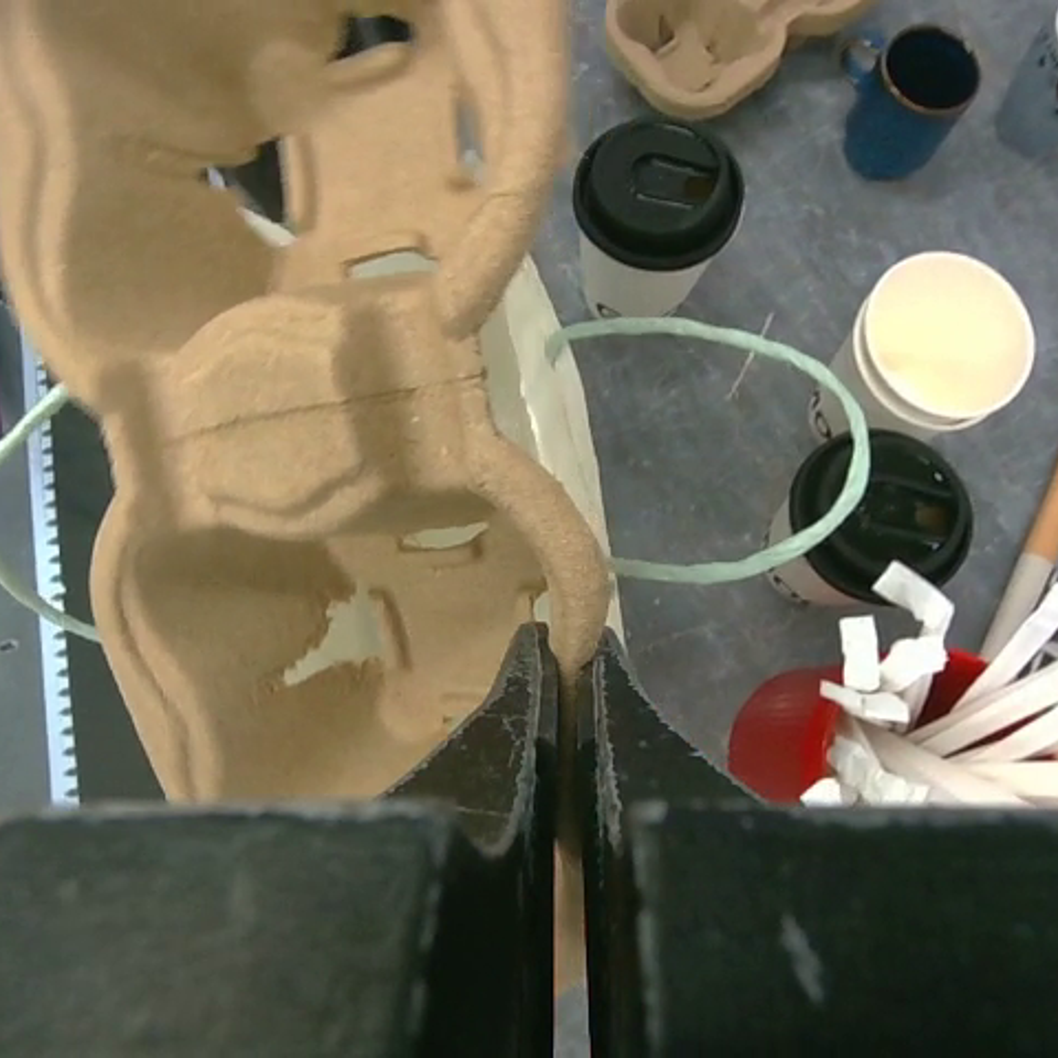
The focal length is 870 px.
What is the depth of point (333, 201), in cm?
16.7
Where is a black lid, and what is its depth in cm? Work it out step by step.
Pixel: (660, 188)
Edge pixels: (574, 195), (741, 195)
Size in the image = 741 - 574 = 167 px
Actual size ≈ 8.7 cm
Depth = focal length · actual size / size in the image = 870 · 8.7 / 167 = 45.3 cm
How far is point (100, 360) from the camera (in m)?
0.14
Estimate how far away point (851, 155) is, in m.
0.59
